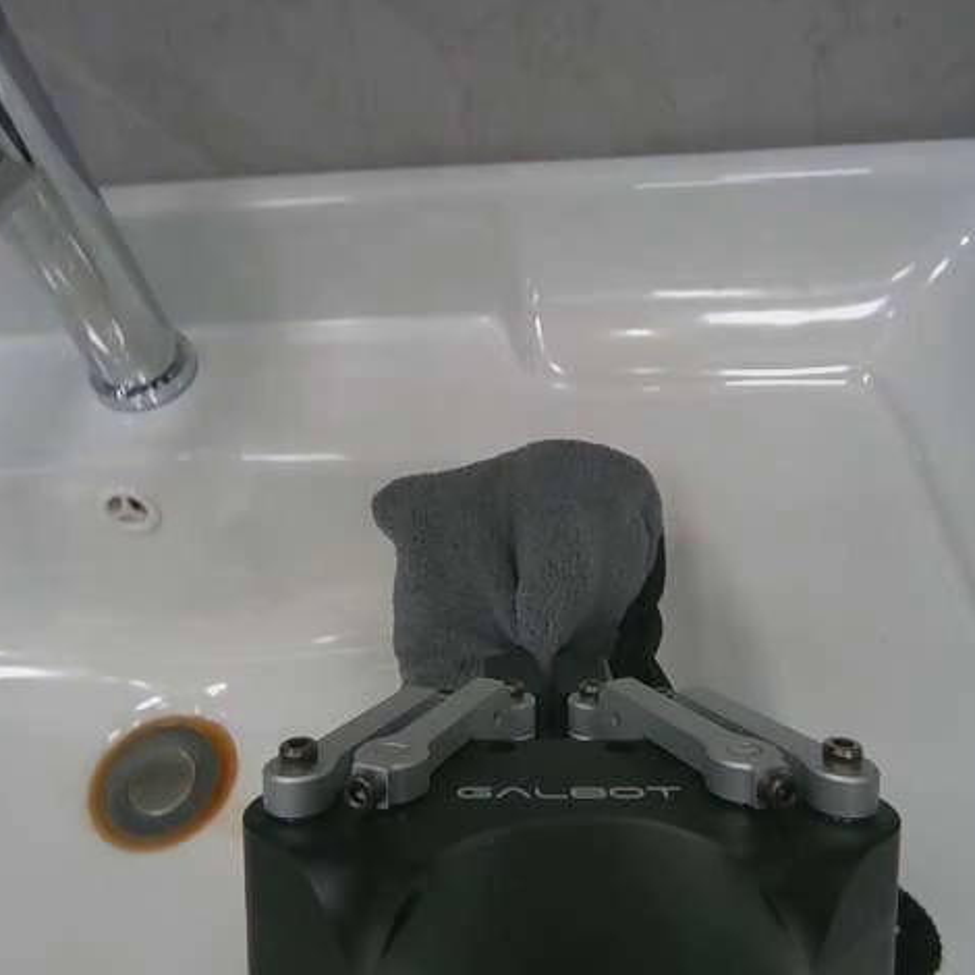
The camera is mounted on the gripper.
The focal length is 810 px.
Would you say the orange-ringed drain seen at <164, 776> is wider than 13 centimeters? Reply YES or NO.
NO
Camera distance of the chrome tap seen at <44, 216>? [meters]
about 0.313 meters
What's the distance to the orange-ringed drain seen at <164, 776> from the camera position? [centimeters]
about 40.0 centimeters
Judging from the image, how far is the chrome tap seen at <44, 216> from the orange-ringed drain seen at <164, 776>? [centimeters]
about 26.5 centimeters
